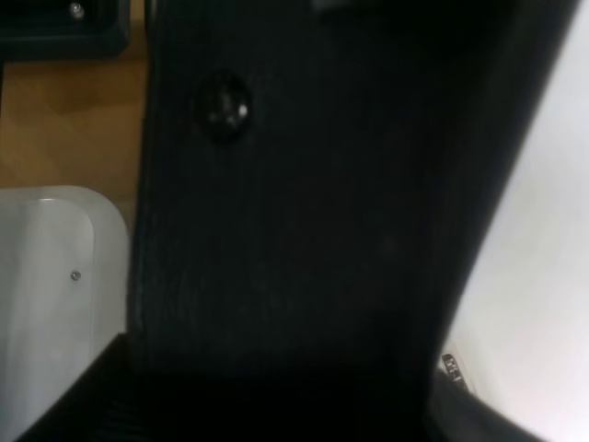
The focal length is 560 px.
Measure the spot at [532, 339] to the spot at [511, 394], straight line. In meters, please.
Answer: About 0.036 m, straight-line.
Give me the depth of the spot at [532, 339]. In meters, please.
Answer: Roughly 0.344 m from the viewpoint.
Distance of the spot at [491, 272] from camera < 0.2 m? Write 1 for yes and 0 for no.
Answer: 0
